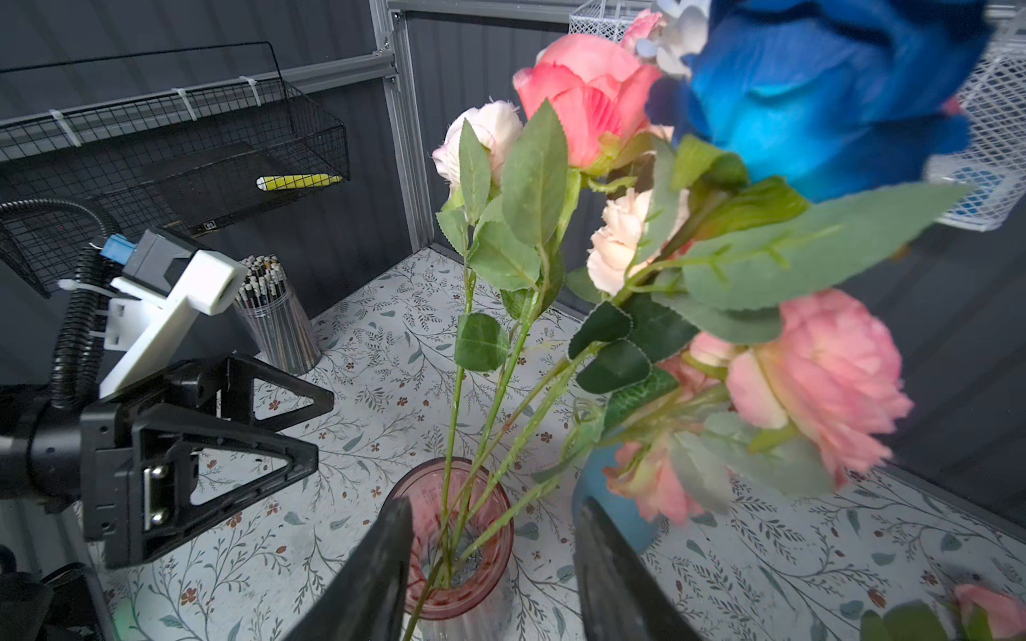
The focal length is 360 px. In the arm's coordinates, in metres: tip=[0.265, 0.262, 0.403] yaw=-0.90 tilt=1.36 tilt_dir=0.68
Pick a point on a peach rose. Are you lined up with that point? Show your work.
Peach rose: at (589, 76)
Spot straight below the gripper: below the image
Error right in the image: about 0.045 m
Error up in the image: about 0.170 m
Image right, in the arm's axes = (cos(yaw), sin(yaw)) = (cos(-0.90), sin(-0.90)) = (0.622, -0.783)
Image up, in the arm's axes = (-sin(yaw), cos(yaw)) = (0.783, 0.622)
Move = error right * image right + error up * image up = 0.045 * (0.622, -0.783) + 0.170 * (0.783, 0.622) = (0.161, 0.071) m
Goal = tip + move = (0.265, 0.262) + (0.161, 0.071) = (0.426, 0.333) m
Length of the move = sqrt(0.161^2 + 0.071^2) = 0.176 m
Lined up (within 0.02 m)? 0.176 >= 0.02, so no
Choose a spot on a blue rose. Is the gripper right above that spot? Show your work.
Blue rose: at (824, 83)
Spot straight below the gripper: below the image
Error right in the image: about 0.078 m
Error up in the image: about 0.056 m
Image right, in the arm's axes = (cos(yaw), sin(yaw)) = (cos(-0.90), sin(-0.90)) = (0.622, -0.783)
Image up, in the arm's axes = (-sin(yaw), cos(yaw)) = (0.783, 0.622)
Move = error right * image right + error up * image up = 0.078 * (0.622, -0.783) + 0.056 * (0.783, 0.622) = (0.092, -0.026) m
Goal = tip + move = (0.265, 0.262) + (0.092, -0.026) = (0.357, 0.236) m
Length of the move = sqrt(0.092^2 + (-0.026)^2) = 0.096 m
Lined up (within 0.02 m)? 0.096 >= 0.02, so no
